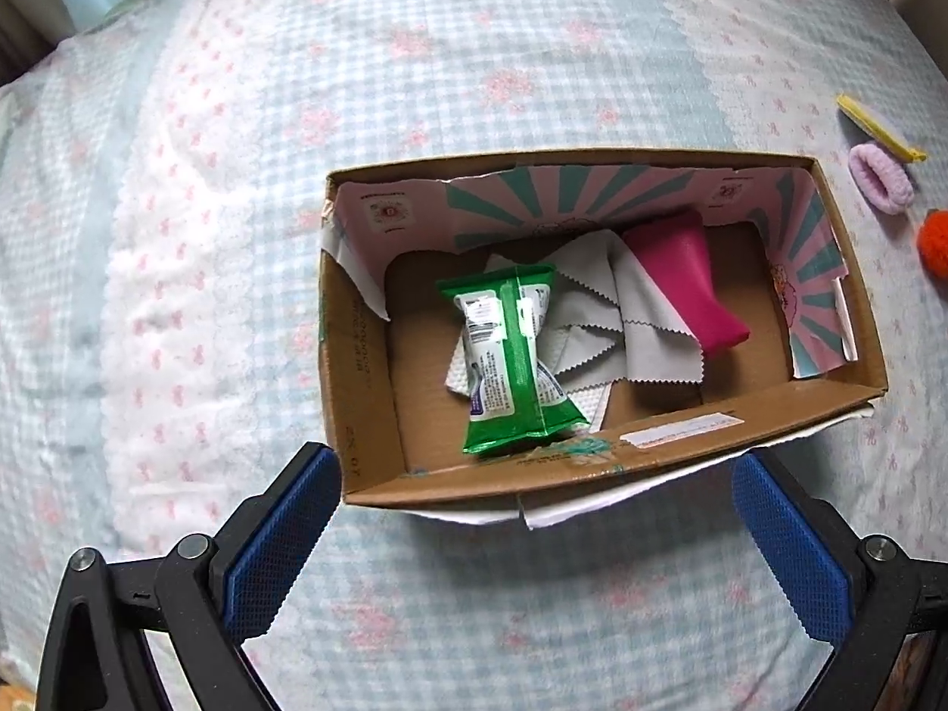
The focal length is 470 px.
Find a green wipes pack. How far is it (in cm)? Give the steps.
Position in the image: (520, 400)
Edge pixels: (491, 271), (525, 437)
Apparent size = sqrt((525 - 491)^2 + (437 - 271)^2) = 169 px
Actual size ≈ 10.4 cm
Distance = focal length * actual size / apparent size = 470 * 10.4 / 169 = 28.9 cm
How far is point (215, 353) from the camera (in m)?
0.293
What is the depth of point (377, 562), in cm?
26.8
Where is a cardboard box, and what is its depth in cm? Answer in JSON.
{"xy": [393, 425], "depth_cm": 27.5}
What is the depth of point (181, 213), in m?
0.317
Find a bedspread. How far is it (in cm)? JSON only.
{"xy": [461, 671], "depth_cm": 25.0}
